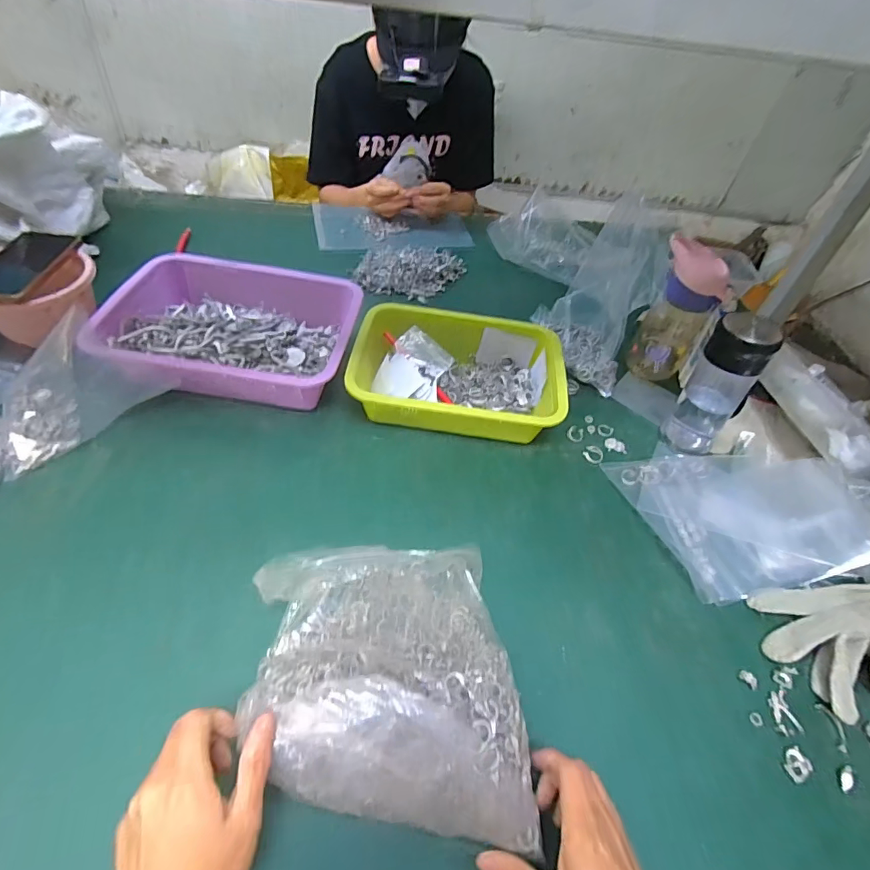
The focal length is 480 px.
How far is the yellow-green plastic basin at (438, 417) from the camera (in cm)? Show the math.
Endpoints: (348, 357), (568, 390)
Physical size ≈ 30.0 cm
Size in pixels = sqrt((568 - 348)^2 + (390 - 357)^2) = 222 px
Depth = focal length * physical size / size in pixels = 480 * 30.0 / 222 = 64.9 cm
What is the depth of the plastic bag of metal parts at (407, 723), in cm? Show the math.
Endpoints: (389, 549), (389, 823)
Physical size ≈ 21.7 cm
Size in pixels = 823 - 549 = 274 px
Depth = focal length * physical size / size in pixels = 480 * 21.7 / 274 = 38.0 cm
